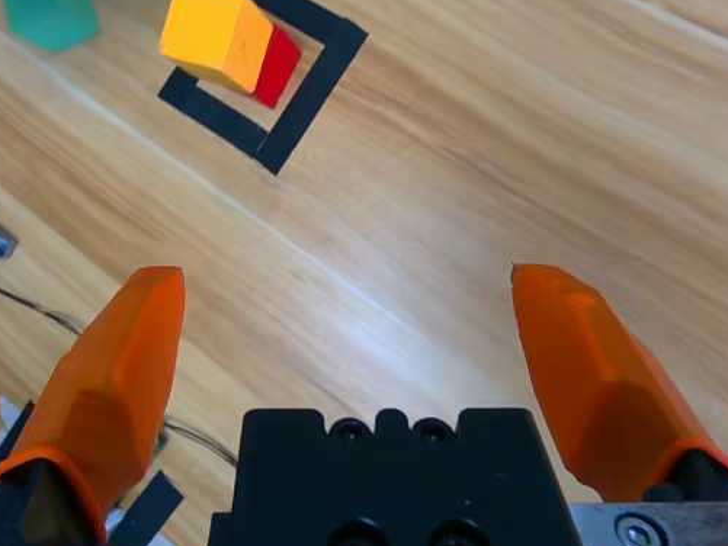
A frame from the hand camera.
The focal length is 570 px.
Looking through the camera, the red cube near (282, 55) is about 328 mm away.
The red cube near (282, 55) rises 39 mm from the work surface.
